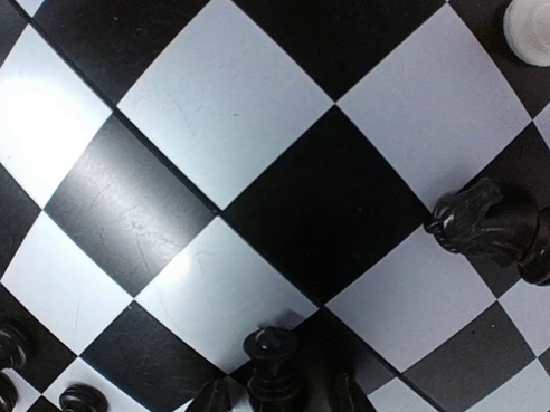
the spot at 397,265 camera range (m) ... 0.08
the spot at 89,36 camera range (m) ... 0.07
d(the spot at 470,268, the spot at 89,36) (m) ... 0.10
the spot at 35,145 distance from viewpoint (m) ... 0.08
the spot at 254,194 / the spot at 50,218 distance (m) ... 0.05
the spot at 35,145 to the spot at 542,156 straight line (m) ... 0.12
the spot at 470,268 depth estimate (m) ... 0.08
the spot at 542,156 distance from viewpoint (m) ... 0.07
